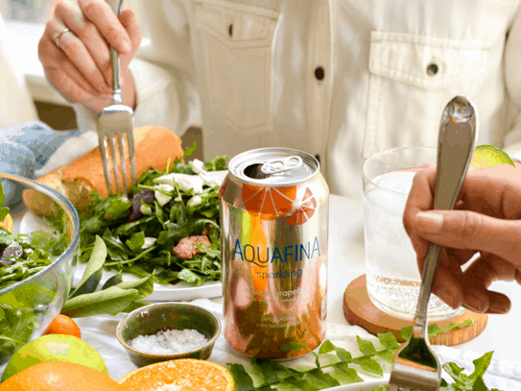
Q1. What would a ruler say the drinking glass at 392,234 is, lengthwise? Tell me briefly.
A1. Around 4.3 inches long.

Q2. How far into the scene is the drinking glass at 392,234, counting from the camera? Tell me briefly.
A2. Looks like 26.3 inches.

Q3. Length of the orange soda can (longest side)? Tell me briefly.
A3. Probably 4.9 inches.

